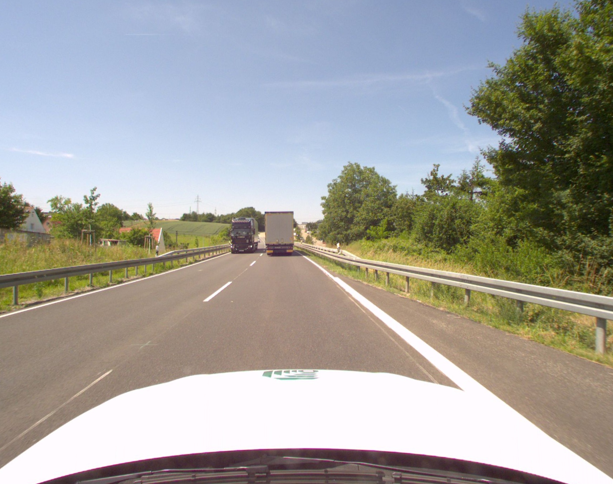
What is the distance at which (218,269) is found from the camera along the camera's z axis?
18.5 m

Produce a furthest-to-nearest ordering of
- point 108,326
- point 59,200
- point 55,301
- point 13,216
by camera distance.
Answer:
point 59,200, point 13,216, point 55,301, point 108,326

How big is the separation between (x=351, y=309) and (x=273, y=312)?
5.64ft

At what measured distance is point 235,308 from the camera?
7935 mm

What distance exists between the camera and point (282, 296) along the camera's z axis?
31.8 ft

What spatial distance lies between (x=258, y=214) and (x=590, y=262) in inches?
939

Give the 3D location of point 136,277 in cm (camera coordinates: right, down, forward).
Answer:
(-769, 158, 1499)

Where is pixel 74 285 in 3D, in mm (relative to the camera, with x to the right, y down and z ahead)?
(-8596, 1575, 12209)

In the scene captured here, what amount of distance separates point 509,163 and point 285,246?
23850 millimetres

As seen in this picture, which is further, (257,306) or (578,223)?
(578,223)

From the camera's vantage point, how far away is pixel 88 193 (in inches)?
730

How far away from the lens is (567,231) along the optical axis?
921 cm

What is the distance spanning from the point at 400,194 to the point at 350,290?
36383mm

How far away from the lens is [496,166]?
1166 cm

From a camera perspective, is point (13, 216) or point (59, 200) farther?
point (59, 200)

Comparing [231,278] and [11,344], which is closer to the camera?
[11,344]

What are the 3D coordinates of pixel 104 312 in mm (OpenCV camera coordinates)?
(-4686, 1600, 7675)

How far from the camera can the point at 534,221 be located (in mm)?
10200

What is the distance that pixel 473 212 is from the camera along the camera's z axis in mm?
27719

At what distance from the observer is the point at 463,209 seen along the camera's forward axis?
87.0ft

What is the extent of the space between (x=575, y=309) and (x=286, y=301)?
18.8ft

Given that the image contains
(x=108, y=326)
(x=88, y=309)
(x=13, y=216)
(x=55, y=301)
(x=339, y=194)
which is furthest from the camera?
(x=339, y=194)

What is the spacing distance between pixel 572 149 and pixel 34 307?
1379 cm
